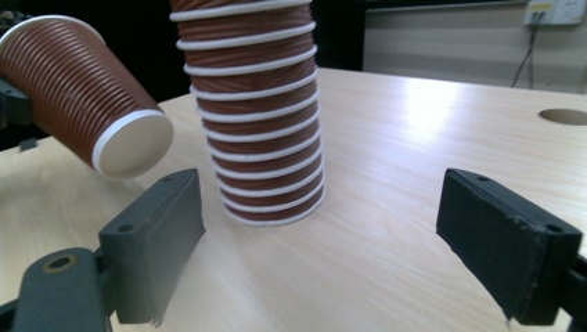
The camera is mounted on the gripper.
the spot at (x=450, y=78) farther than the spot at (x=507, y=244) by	57.1 inches.
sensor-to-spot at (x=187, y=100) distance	21.8 inches.
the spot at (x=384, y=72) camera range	69.9 inches.
